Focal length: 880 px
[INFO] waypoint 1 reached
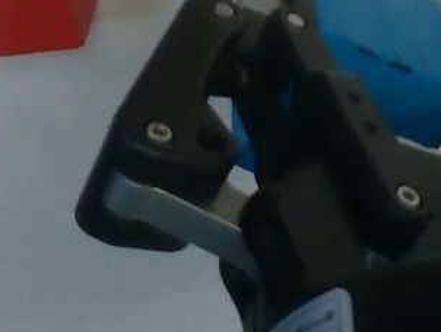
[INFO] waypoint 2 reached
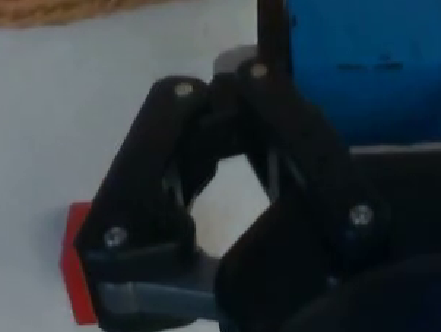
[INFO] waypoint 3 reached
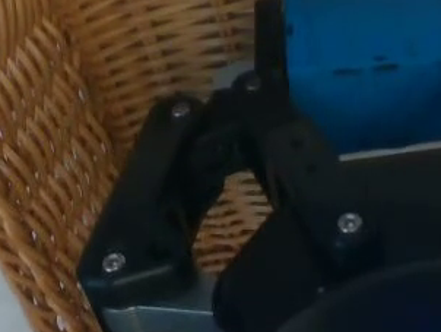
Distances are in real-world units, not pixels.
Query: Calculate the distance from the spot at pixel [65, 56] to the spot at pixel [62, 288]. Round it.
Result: My estimate is 8cm.
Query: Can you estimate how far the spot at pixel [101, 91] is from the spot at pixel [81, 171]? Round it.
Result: It's about 3cm.
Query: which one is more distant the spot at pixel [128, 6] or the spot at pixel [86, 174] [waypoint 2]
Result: The spot at pixel [86, 174] lies farther out.
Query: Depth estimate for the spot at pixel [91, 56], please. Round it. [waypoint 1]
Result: 49cm from the camera.
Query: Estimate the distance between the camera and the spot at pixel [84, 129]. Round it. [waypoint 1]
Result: I'd estimate 52cm.
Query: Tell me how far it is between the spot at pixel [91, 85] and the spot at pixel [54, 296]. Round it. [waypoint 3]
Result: Just about 7cm.
